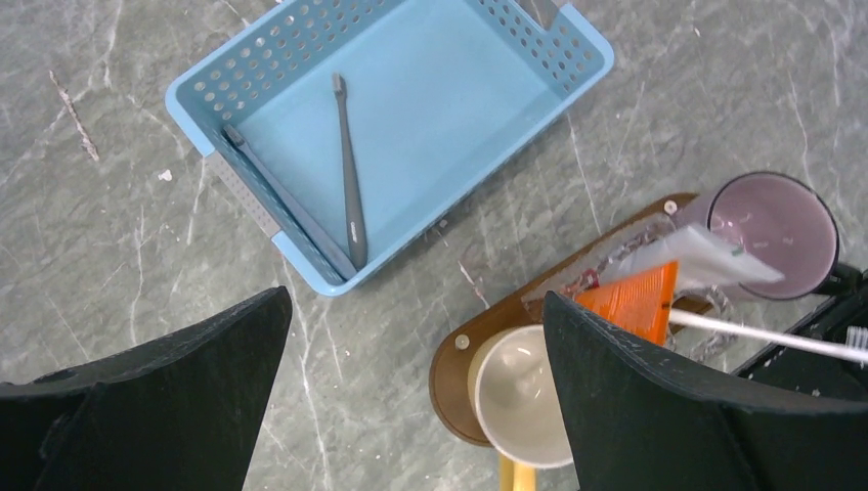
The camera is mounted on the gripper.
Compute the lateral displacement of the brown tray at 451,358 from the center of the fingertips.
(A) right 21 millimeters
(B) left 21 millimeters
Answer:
A
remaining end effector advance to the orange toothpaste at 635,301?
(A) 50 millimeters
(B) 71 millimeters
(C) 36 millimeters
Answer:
A
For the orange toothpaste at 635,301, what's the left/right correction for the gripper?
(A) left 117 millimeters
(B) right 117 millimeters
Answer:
B
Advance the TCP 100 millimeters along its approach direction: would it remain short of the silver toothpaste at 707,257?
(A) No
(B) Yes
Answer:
A
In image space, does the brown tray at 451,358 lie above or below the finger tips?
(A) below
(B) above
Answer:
A
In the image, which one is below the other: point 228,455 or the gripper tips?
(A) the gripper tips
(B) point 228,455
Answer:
B
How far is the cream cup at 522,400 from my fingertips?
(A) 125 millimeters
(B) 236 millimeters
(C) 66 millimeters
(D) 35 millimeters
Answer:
B
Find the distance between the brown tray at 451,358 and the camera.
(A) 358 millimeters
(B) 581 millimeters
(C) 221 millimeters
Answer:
A
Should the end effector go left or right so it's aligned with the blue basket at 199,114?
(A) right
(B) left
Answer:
B
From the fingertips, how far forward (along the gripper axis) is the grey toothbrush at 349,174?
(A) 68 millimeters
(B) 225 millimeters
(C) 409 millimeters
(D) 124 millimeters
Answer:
B
